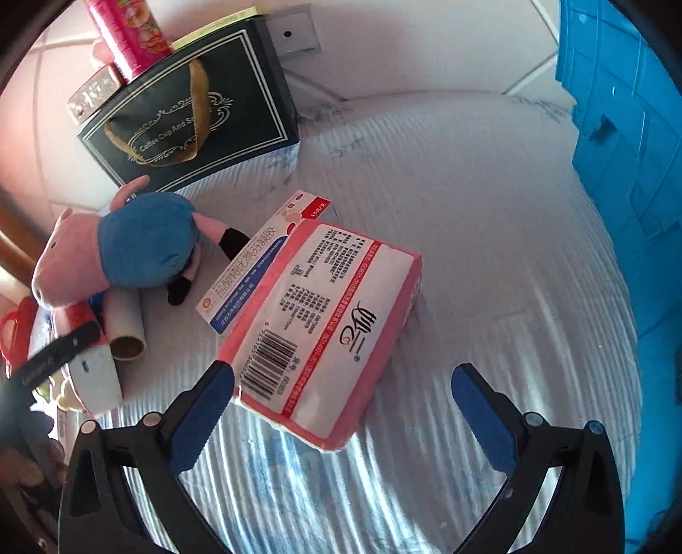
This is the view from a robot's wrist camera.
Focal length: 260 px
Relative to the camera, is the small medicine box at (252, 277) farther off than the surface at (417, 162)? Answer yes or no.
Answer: No
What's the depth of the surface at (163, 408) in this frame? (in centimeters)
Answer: 17.5 cm
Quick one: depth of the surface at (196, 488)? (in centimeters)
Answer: 14.0 cm
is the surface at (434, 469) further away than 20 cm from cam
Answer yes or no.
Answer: No
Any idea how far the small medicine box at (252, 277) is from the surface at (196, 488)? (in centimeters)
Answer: 18.1 cm
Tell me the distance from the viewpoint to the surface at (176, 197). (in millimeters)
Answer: 196 mm
